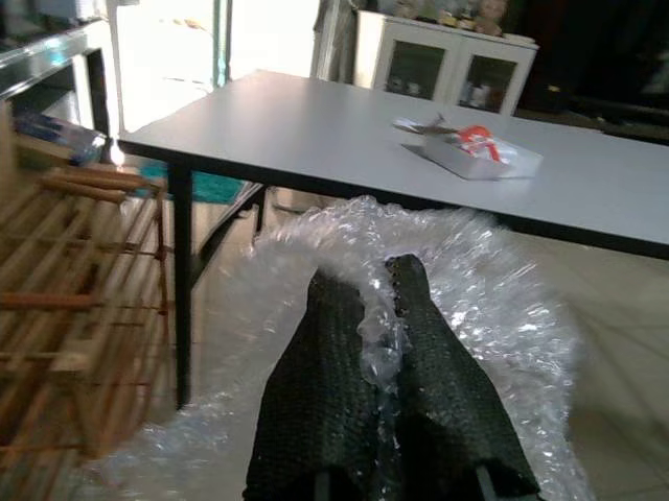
- distance from camera to pixel 497,159: 56.5 cm
- pixel 106,172 or pixel 213,154 farther away: Pixel 106,172
- Euclidean distance pixel 88,312 to pixel 508,392: 57.7 cm
- pixel 423,238 vs pixel 88,312 farther: Pixel 88,312
- pixel 508,392 depth value: 10.0 cm
